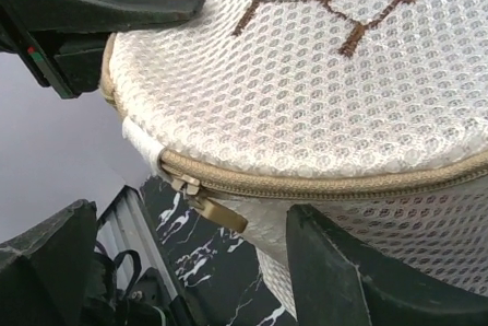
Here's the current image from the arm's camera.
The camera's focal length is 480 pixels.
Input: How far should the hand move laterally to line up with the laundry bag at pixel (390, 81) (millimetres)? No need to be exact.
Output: right 53 millimeters
